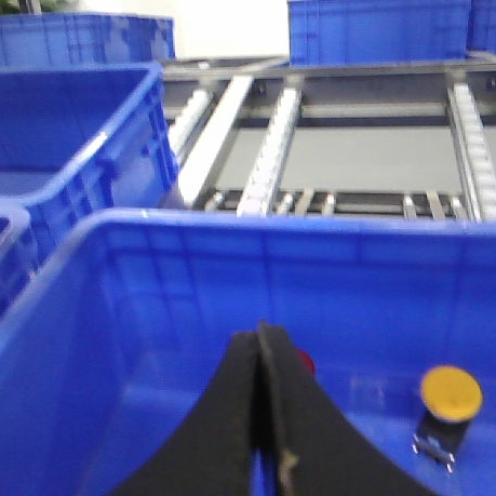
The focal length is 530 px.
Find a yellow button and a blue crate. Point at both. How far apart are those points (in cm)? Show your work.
Yellow button: pixel (450, 392), depth ≈ 35.7 cm
Blue crate: pixel (98, 360), depth ≈ 43.1 cm
Offset in the image plane ≈ 25.5 cm
Depth offset = 43.1 − 35.7 = 7.4 cm
Total distance = √(offset in the image plane² + depth offset²) = √(25.5² + 7.4²) = 26.6 cm
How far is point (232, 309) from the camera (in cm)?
45.0
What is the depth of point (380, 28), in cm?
133.2
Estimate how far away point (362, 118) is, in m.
1.033
